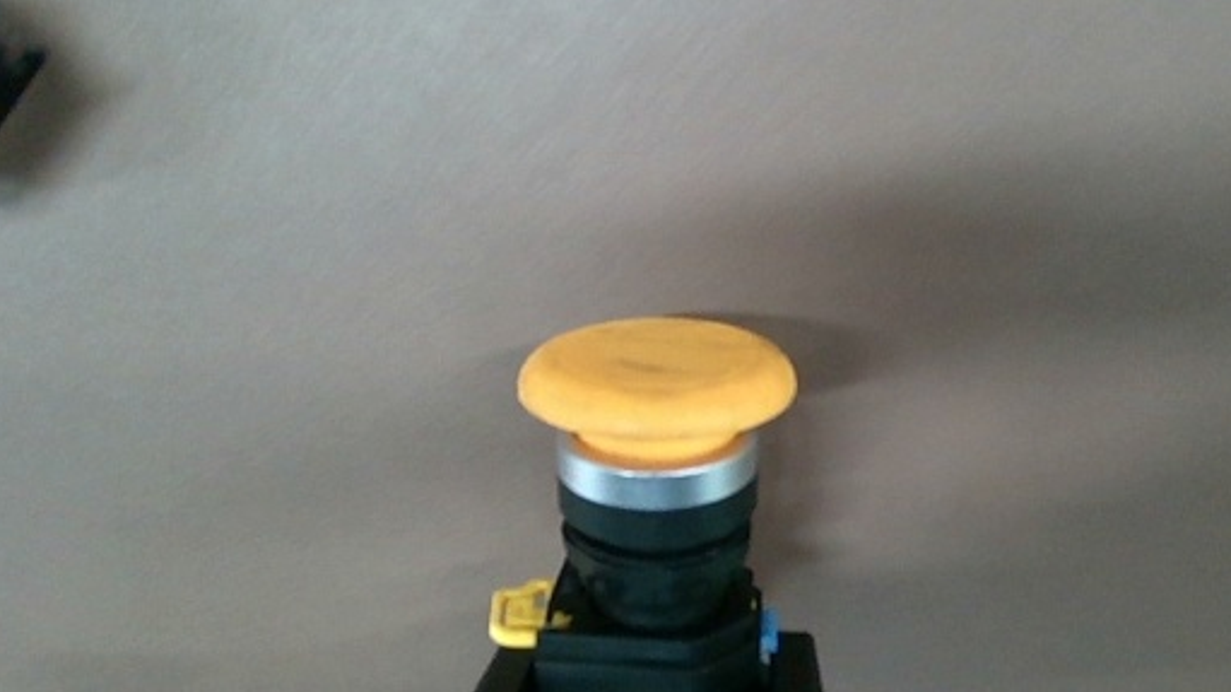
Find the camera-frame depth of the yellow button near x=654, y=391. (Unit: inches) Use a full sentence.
The yellow button near x=654, y=391 is at a depth of 4.6 in.
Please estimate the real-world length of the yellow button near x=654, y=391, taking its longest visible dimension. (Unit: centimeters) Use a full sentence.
The object referred to as the yellow button near x=654, y=391 is roughly 3.6 cm long.
